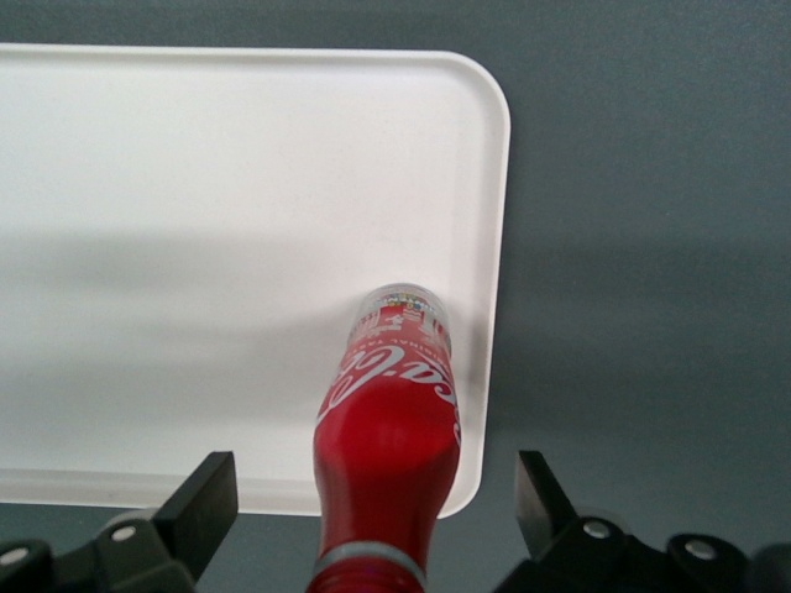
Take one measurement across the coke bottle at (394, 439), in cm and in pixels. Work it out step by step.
True span ≈ 4.7 cm
Opposite edges: (314, 436), (460, 442)
Apparent span = √((460 − 314)² + (442 − 436)²) = 146 px
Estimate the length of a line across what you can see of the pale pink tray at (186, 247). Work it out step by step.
True span ≈ 26.8 cm
Opposite edges: (246, 510), (256, 49)
Apparent span = √((256 − 246)² + (510 − 49)²) = 461 px
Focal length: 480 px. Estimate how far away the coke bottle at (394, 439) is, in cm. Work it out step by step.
Distance = focal length × true span / apparent span = 480 × 4.7 / 146 = 15.5 cm
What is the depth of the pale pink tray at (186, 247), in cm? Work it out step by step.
Distance = focal length × true span / apparent span = 480 × 26.8 / 461 = 27.9 cm
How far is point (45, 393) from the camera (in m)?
0.29
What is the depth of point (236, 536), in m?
0.32
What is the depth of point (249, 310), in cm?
27.0
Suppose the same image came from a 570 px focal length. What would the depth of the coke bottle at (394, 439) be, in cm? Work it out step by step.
Distance = focal length × true span / apparent span = 570 × 4.7 / 146 = 18.3 cm
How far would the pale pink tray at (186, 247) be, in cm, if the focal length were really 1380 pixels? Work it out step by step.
Distance = focal length × true span / apparent span = 1380 × 26.8 / 461 = 80.2 cm
